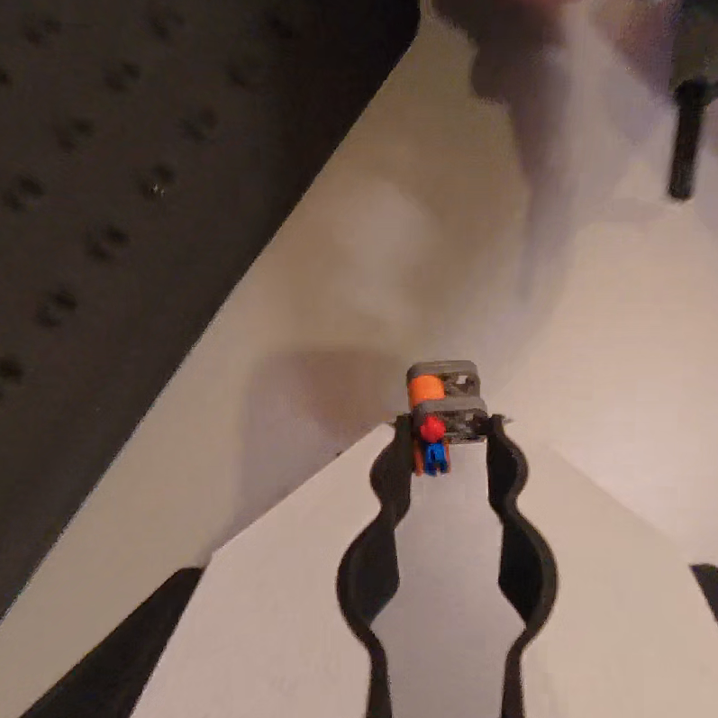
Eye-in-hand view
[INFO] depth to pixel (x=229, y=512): 198 mm
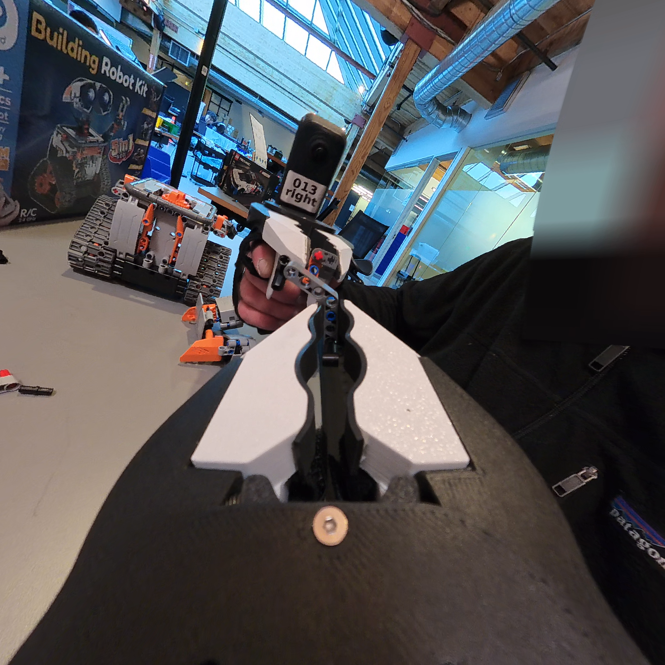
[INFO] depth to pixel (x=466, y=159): 3875 mm
